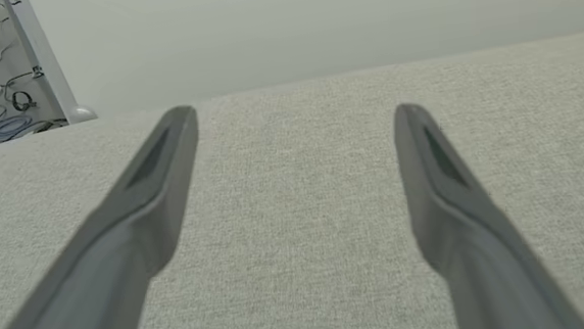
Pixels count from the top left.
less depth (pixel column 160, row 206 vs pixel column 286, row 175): pixel column 160, row 206
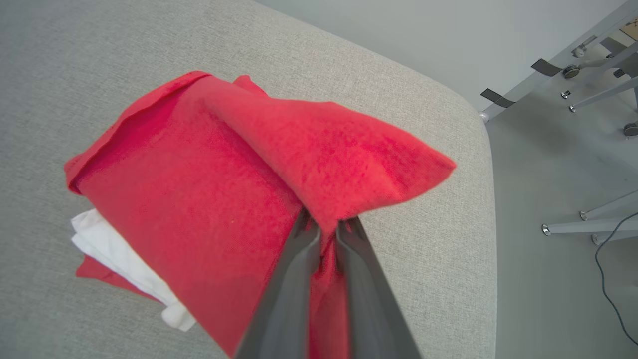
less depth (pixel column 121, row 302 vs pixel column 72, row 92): pixel column 121, row 302
